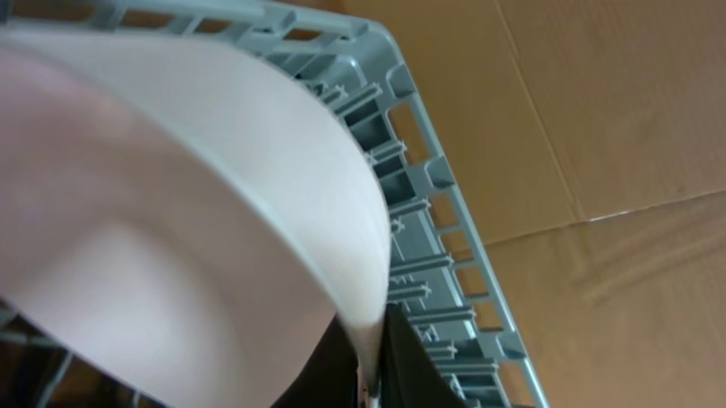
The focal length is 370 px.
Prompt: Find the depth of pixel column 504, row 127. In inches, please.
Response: 17.3 inches

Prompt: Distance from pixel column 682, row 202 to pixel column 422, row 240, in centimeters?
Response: 27.9 centimeters

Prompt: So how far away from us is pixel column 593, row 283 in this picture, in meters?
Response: 0.452 meters

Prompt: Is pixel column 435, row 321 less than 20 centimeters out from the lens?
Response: no

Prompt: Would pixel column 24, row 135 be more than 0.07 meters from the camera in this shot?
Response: yes

